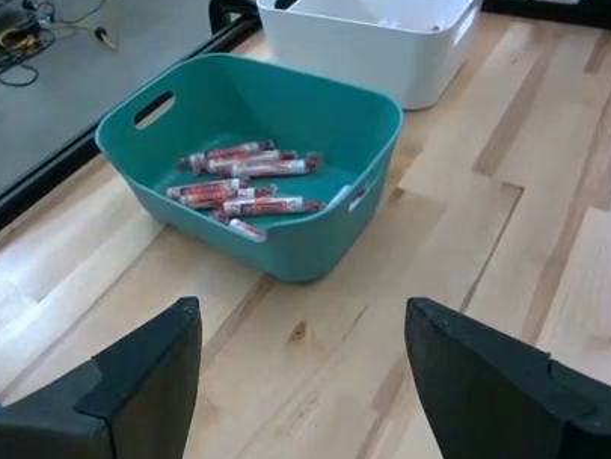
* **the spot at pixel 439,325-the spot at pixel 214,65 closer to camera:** the spot at pixel 439,325
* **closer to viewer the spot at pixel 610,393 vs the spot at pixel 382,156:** the spot at pixel 610,393
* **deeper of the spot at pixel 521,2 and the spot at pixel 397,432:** the spot at pixel 521,2
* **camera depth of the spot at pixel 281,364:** 30 centimetres
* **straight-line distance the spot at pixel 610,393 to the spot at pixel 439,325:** 3 centimetres
